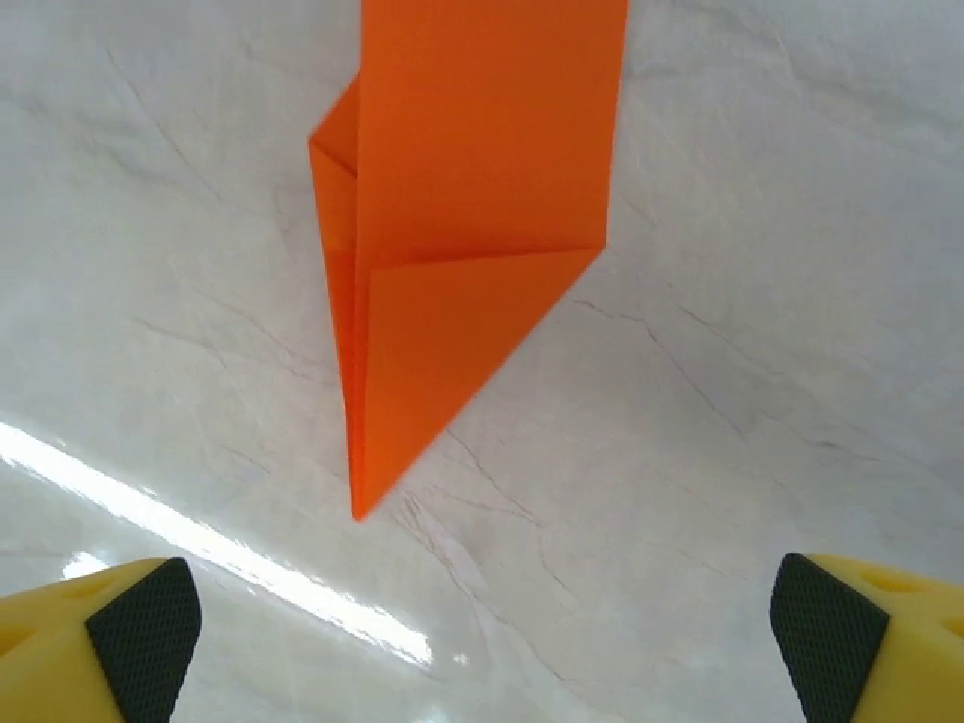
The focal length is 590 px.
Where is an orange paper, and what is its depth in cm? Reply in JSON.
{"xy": [460, 158], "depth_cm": 20.7}
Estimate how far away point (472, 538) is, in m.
0.220
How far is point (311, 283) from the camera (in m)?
0.208
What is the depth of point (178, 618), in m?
0.089
